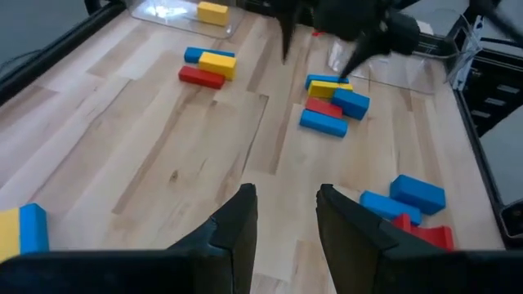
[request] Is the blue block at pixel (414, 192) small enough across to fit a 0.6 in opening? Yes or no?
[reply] no
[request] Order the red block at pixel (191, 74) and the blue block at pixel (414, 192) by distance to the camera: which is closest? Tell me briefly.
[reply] the blue block
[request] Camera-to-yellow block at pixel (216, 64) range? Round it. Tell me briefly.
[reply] It's about 18 in away.
